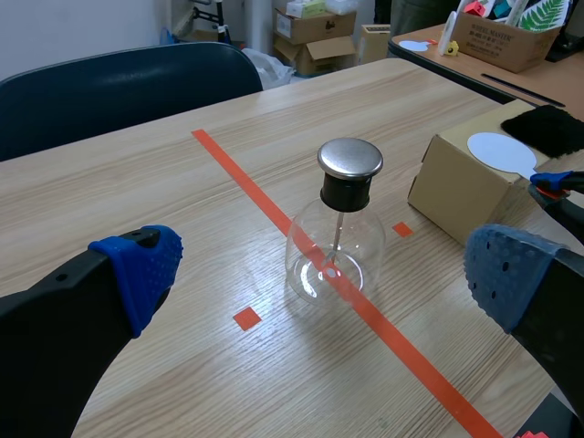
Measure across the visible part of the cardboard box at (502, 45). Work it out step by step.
Physical size ≈ 21.4 cm
Opposite edges: (452, 37), (547, 52)
Size in the image = √((547 - 452)² + (52 - 37)²) = 96 px
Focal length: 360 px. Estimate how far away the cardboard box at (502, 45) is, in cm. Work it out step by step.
Depth = focal length × physical size / size in the image = 360 × 21.4 / 96 = 80.2 cm
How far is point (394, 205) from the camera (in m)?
0.465
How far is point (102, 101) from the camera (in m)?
0.545
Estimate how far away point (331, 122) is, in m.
0.597
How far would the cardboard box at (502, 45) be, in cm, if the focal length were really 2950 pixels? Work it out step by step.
Depth = focal length × physical size / size in the image = 2950 × 21.4 / 96 = 657.6 cm
